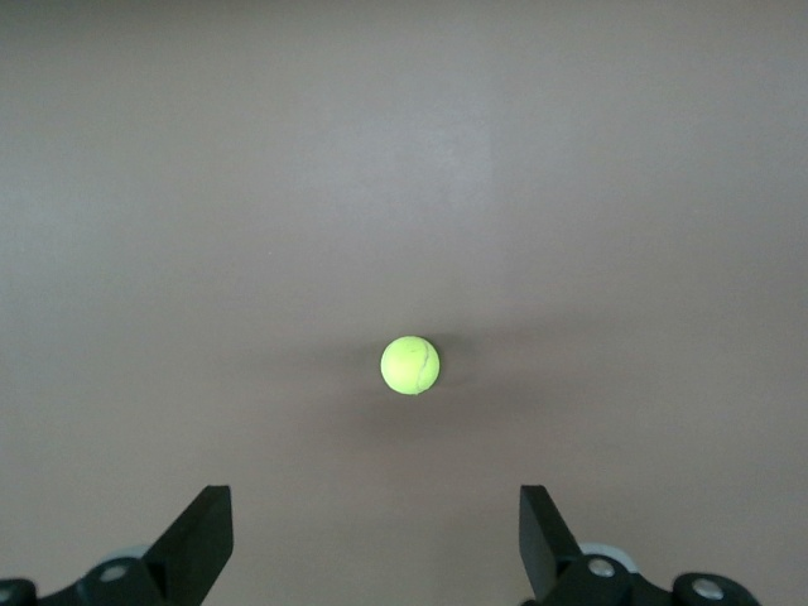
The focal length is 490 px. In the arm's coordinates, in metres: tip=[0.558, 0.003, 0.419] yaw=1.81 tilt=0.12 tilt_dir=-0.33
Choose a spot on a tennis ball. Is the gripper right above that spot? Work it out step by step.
Tennis ball: pixel (410, 365)
Where the gripper would land: (421, 295)
Gap right in the image ~ -0.011 m
Gap up in the image ~ -0.068 m
Image right, in the arm's axes = (cos(yaw), sin(yaw)) = (cos(1.81), sin(1.81)) = (-0.237, 0.972)
Image up, in the arm's axes = (-sin(yaw), cos(yaw)) = (-0.972, -0.237)
Move = gap right * image right + gap up * image up = -0.011 * (-0.237, 0.972) + (-0.068) * (-0.972, -0.237) = (0.069, 0.005) m
New position = tip + move = (0.558, 0.003) + (0.069, 0.005) = (0.627, 0.008) m
Distance to move = sqrt(0.069**2 + 0.005**2) = 0.069 m
Lined up (within 0.02 m)? 0.069 >= 0.02, so no
